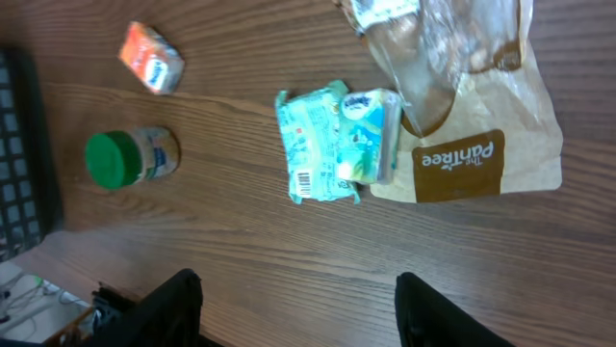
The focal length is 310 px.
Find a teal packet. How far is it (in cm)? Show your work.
Position in the image: (309, 117)
Endpoints: (311, 92), (322, 201)
Apparent span = sqrt((322 - 311)**2 + (201 - 92)**2) = 110 px
True span ~ 11.0 cm
Depth = focal length * true span / apparent span = 310 * 11.0 / 110 = 31.0 cm
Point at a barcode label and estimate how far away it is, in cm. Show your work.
Position in the image: (302, 174)
Endpoints: (303, 170), (303, 197)
Apparent span = 197 - 170 = 27 px
True span ~ 2.9 cm
Depth = focal length * true span / apparent span = 310 * 2.9 / 27 = 33.3 cm
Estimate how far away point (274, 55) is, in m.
0.33
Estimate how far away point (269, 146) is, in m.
0.36
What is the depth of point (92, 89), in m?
0.46
